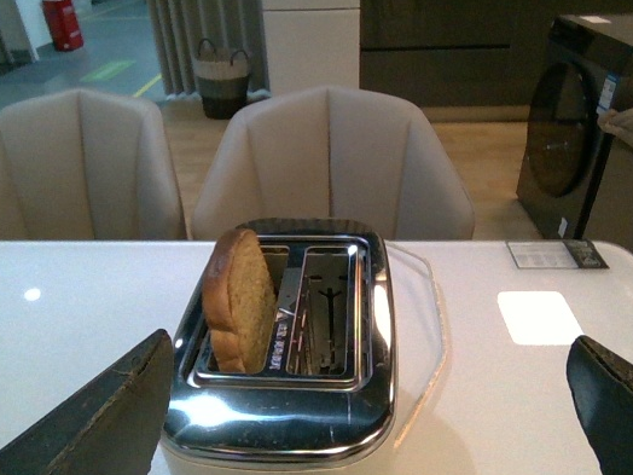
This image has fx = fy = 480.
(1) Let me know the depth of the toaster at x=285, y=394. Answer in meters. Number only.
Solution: 0.280
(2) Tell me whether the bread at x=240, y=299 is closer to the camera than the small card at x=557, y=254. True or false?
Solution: true
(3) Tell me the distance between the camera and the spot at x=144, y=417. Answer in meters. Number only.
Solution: 0.086
